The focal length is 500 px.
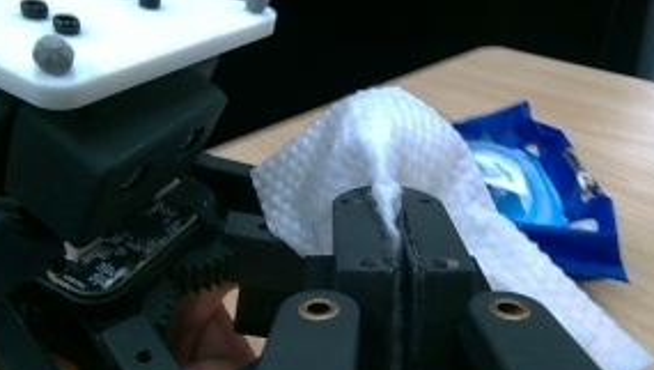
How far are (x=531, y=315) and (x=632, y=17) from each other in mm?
1445

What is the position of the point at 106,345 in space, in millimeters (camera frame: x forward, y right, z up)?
(90, -39, -29)

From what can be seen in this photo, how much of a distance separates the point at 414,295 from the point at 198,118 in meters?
0.052

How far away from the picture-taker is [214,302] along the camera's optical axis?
170 mm

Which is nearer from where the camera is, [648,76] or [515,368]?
[515,368]

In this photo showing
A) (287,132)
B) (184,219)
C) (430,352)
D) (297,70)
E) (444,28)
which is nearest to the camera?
(430,352)

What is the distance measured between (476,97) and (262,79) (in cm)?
56.0

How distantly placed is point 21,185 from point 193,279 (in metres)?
0.046

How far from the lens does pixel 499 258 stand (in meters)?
0.121

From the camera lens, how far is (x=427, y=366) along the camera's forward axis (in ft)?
0.275

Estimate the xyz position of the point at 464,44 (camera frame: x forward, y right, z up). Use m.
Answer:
(1.442, 0.400, 0.404)

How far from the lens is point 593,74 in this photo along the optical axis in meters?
0.542

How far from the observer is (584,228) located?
27.0cm

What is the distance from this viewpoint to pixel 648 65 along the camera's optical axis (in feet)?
4.511

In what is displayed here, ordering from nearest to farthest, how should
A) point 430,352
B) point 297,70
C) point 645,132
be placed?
1. point 430,352
2. point 645,132
3. point 297,70

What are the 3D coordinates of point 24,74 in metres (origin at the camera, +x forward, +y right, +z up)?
(0.067, -0.040, 0.014)

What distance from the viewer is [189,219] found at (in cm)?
11.6

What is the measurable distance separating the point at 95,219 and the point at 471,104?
1.588 feet

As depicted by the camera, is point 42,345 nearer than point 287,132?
Yes

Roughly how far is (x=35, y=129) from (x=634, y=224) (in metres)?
0.353

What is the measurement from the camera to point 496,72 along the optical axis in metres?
0.585

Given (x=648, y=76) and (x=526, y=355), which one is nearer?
(x=526, y=355)

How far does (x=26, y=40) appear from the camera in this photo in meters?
0.072
